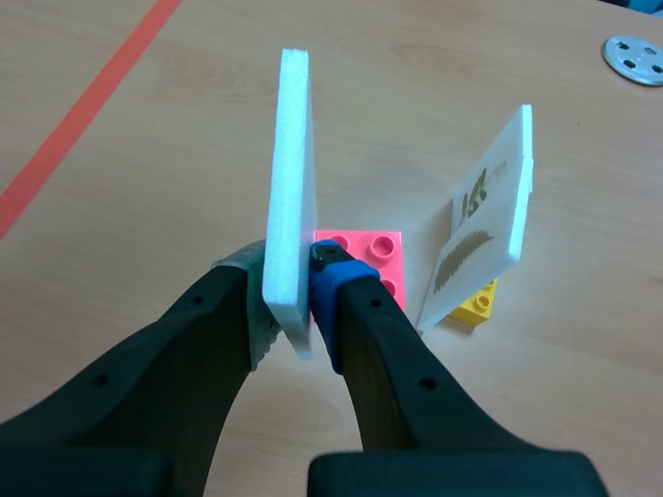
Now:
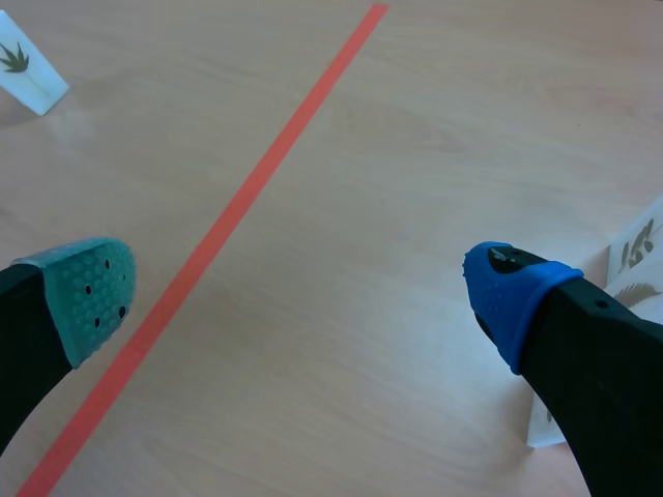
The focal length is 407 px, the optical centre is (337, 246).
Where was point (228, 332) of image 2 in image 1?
[23, 338]
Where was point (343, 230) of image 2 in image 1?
[173, 199]
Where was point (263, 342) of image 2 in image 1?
[74, 343]
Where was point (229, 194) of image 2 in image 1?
[18, 161]
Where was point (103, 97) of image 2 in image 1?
out of view
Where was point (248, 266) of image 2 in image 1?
[49, 251]
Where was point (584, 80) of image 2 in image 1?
[424, 37]
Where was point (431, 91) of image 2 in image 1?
[272, 42]
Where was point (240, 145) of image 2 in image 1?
[33, 99]
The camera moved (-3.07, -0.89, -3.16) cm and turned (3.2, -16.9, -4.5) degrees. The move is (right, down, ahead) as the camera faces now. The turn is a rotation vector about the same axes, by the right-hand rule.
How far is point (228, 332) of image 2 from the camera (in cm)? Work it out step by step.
Match in image 1: (23, 338)
Lens distortion: too large to triangulate
Estimated depth ≈ 31.2 cm
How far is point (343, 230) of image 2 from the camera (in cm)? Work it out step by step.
Match in image 1: (173, 199)
Lens distortion: small
Without the rotation = (173, 199) rotated by (-3.2, 16.9, 4.5) degrees = (304, 217)
Parallax in x = 304 - 343 = -39 px
Pixels from centre = 304 - 337 = -33 px
Depth = (focal length * move right - pixels from centre * move ahead) / parallax = (407 * (-3.07) - (-33) * (-3.16)) / (-39) = (-1249.49 - 104.28) / (-39) = -1353.77 / (-39) = 34.7 cm
